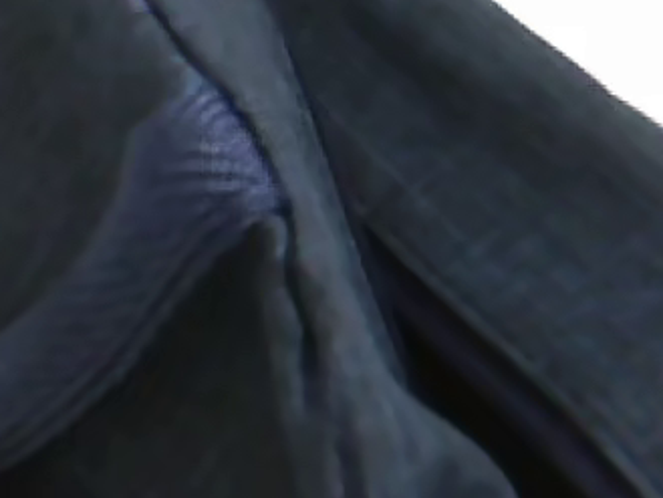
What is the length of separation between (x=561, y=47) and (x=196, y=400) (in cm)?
51.2

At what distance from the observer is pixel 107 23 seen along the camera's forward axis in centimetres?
12.7

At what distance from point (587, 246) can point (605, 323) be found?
0.013 metres

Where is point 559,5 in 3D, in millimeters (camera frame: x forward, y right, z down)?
(628, 146, -157)

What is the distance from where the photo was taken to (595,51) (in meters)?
0.597

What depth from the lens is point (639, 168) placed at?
0.504 feet

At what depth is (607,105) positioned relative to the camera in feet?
0.525

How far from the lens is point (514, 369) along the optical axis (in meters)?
0.144

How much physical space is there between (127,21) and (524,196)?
68 mm

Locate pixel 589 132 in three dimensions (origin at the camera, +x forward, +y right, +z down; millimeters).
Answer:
(157, 41, -19)

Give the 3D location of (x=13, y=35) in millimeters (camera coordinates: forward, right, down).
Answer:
(139, -45, -30)

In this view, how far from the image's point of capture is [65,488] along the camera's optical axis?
0.136 metres

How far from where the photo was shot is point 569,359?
14.2 cm

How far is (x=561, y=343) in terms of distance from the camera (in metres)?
0.143

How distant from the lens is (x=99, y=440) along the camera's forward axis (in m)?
0.131

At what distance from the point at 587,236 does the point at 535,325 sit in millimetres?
17
